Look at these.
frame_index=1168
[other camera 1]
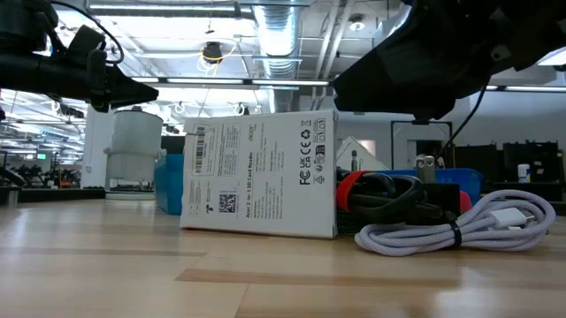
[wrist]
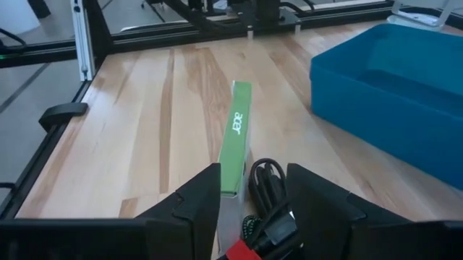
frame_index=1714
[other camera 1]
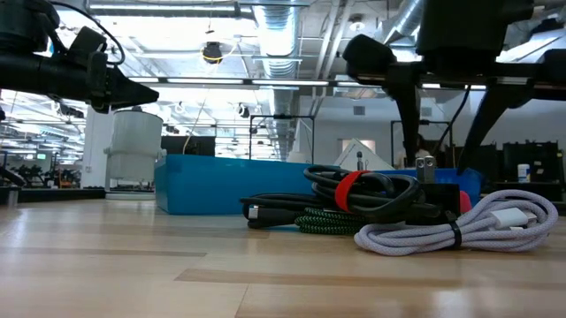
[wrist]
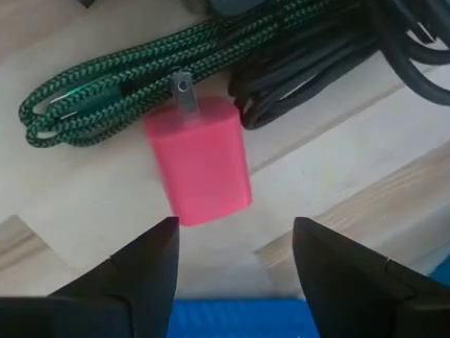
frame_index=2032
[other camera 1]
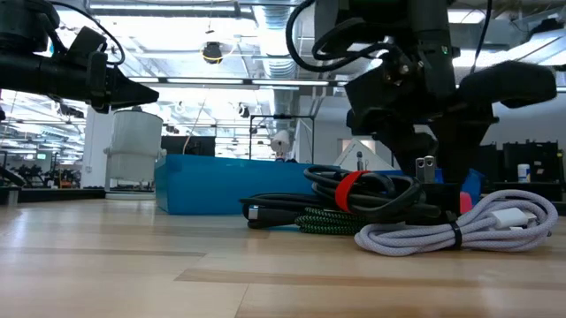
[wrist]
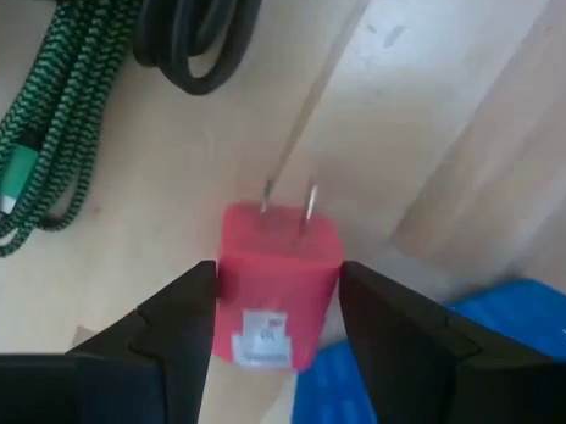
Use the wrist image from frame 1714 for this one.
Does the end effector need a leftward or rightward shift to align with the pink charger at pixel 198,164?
left
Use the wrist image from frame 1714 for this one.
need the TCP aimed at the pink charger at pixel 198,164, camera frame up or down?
up
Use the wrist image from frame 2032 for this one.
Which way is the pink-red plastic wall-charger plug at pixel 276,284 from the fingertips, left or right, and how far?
left: 0.2 centimeters
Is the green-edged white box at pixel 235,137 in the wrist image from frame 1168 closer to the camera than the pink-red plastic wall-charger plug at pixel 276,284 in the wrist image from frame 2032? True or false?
false
